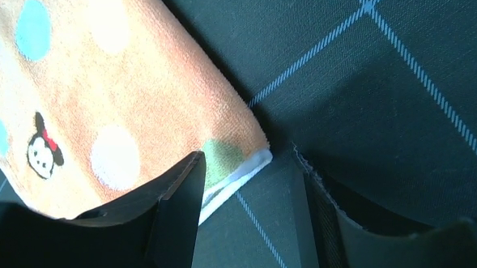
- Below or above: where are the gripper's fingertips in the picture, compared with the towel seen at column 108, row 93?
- The gripper's fingertips appear below the towel seen at column 108, row 93 in the picture.
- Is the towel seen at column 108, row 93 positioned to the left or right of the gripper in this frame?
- Pretty sure it's left.
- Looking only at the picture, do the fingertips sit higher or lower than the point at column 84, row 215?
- In the picture, the fingertips appear higher than the point at column 84, row 215.
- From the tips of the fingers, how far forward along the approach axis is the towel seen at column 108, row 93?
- The towel seen at column 108, row 93: 0.063 metres.
